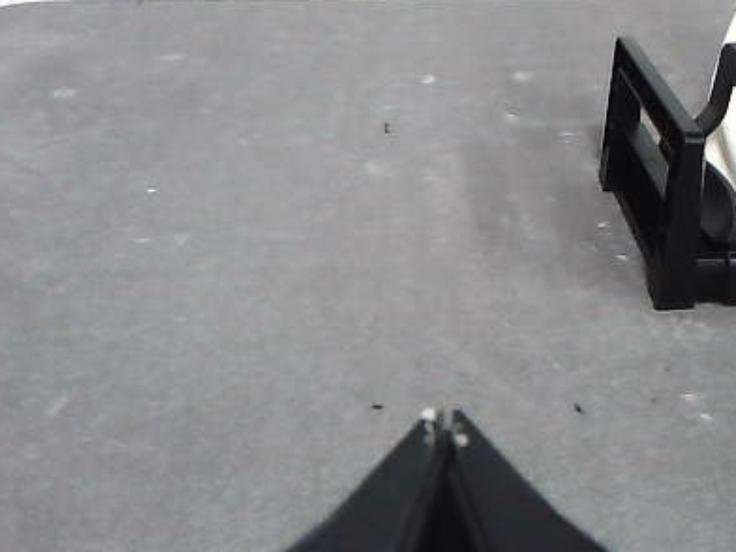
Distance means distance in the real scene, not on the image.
Measure the straight-line distance from the spot at pixel column 102, row 85 to the spot at pixel column 158, row 241.
Answer:
21.8 cm
How much distance separates the camera from the spot at pixel column 483, row 109?
Answer:
53.5 cm
What distance is the spot at pixel column 158, row 241 from the camera at?
Answer:
41.4 cm
I need to know which of the spot at pixel column 104, row 320 and the spot at pixel column 397, row 410 is farther from the camera.
Answer:
The spot at pixel column 104, row 320
The spot at pixel column 102, row 85 is how far from the camera?
Answer:
58.6 cm
What is the distance between the camera and the spot at pixel column 130, row 21?
Answer:
70.4 cm
